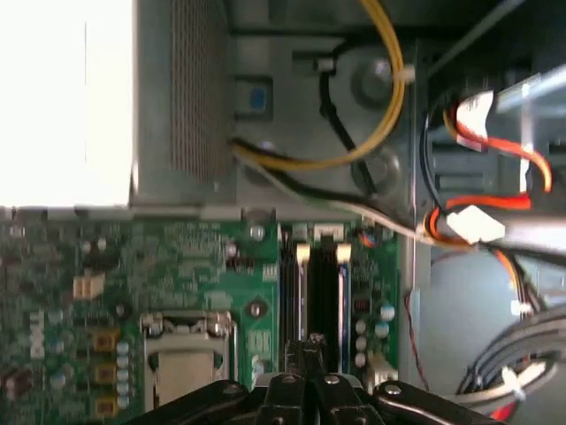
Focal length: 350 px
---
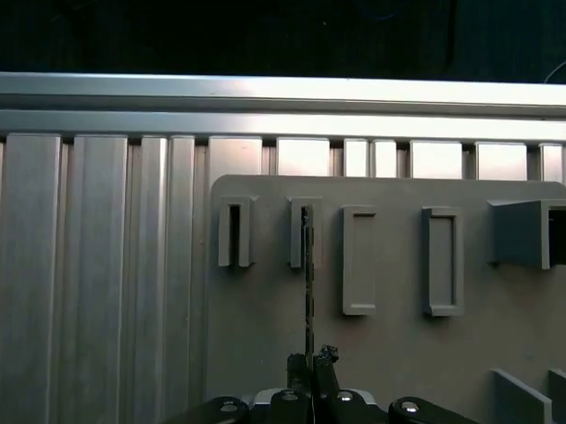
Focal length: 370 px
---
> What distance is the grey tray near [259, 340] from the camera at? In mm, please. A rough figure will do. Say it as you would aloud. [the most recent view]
Two hundred four millimetres.
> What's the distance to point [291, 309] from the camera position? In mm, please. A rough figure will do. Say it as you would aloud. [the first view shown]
One hundred eighty-two millimetres.
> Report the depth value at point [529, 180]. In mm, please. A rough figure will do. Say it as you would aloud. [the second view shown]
Two hundred twenty millimetres.
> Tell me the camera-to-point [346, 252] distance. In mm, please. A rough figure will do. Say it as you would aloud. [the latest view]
One hundred ninety-seven millimetres.
